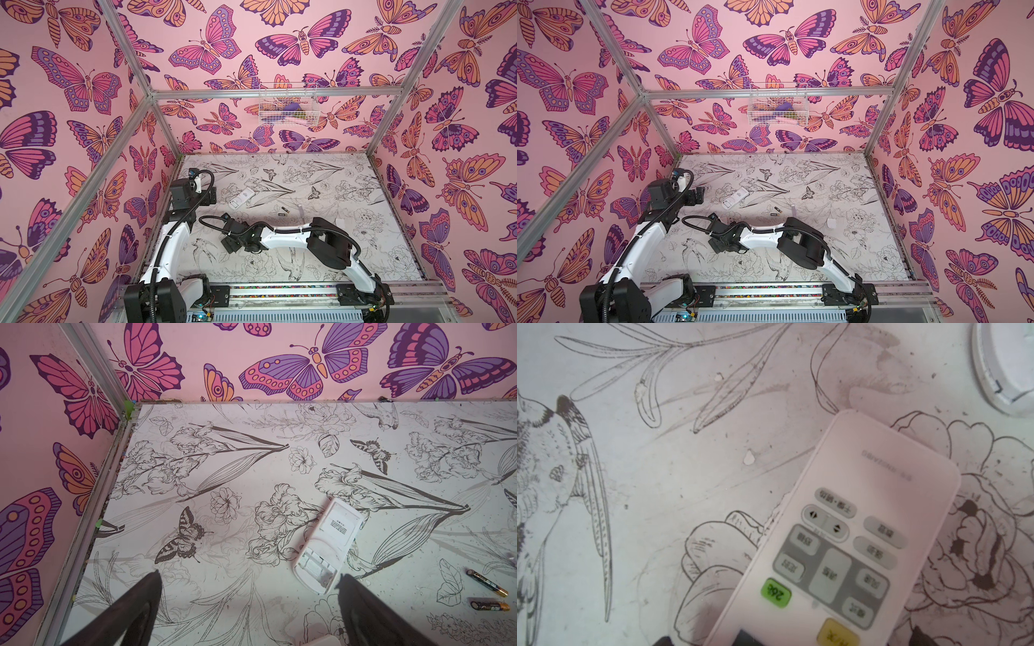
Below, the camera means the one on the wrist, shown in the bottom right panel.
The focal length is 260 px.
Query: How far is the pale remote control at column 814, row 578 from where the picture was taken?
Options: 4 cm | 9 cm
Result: 9 cm
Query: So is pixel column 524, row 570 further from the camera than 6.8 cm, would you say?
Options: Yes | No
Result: Yes
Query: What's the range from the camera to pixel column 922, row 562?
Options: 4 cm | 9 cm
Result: 9 cm
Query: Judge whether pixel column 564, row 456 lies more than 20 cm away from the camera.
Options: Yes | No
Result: No
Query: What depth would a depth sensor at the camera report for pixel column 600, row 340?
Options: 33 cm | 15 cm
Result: 15 cm
